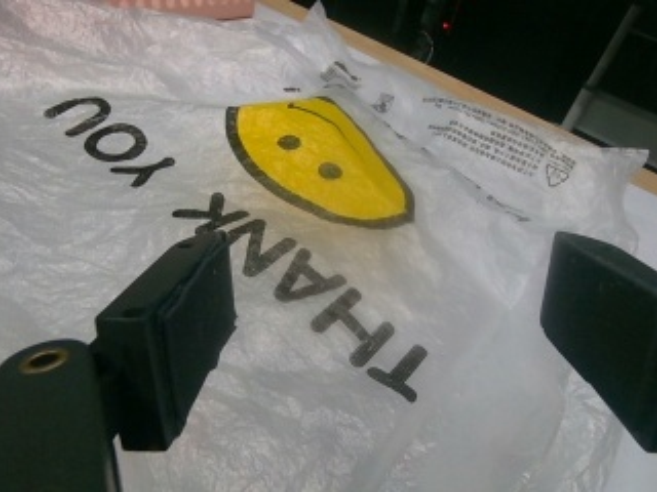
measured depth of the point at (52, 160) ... 262mm
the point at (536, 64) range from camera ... 1583mm
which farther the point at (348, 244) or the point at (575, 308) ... The point at (348, 244)
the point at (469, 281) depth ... 241mm
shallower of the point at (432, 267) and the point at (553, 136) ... The point at (432, 267)
